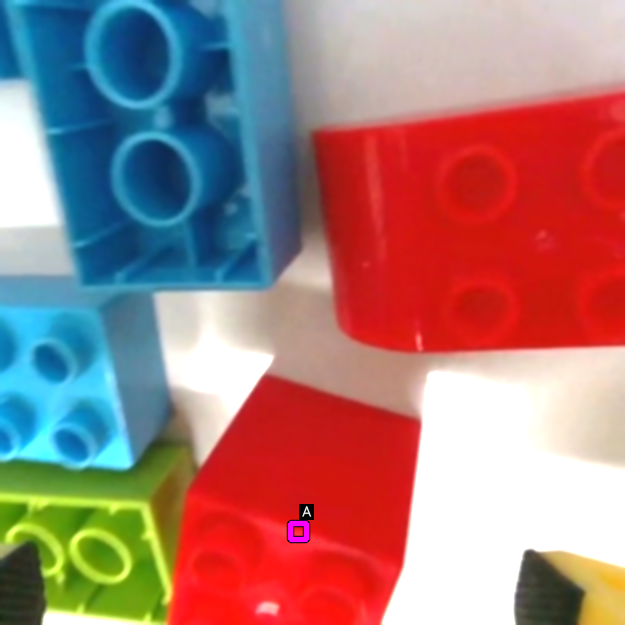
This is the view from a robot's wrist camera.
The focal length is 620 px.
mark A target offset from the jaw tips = 0.1 inches right, then 0.5 inches up, then 0.2 inches back
